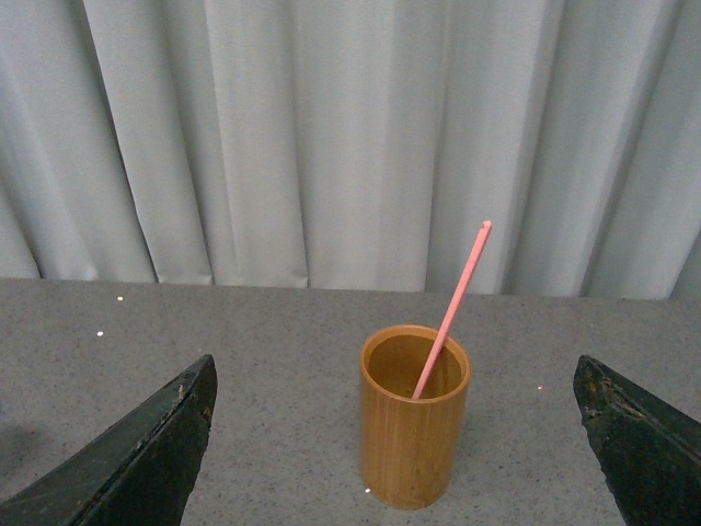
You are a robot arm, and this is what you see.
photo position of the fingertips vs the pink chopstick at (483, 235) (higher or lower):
Lower
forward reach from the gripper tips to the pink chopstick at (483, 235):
215 millimetres
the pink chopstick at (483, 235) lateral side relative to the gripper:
Right
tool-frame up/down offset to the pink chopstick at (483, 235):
70 millimetres down
